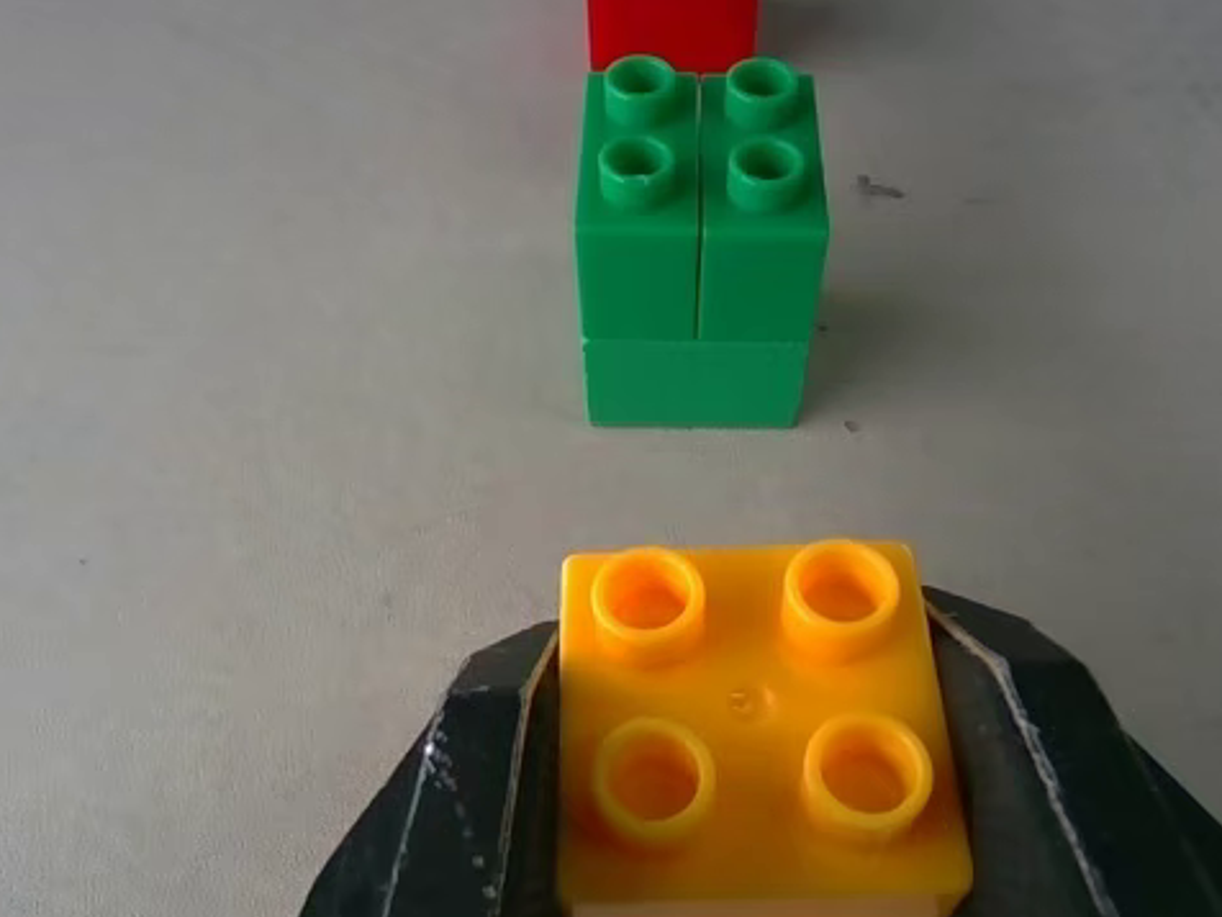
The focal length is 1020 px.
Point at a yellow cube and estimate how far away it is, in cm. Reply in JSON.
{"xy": [761, 764], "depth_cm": 8.2}
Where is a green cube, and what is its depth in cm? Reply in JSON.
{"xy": [684, 240], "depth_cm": 12.4}
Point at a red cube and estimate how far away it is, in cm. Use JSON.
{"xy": [671, 8], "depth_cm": 17.7}
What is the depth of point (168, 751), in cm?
12.3
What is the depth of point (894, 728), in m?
0.079
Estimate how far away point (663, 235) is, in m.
0.124
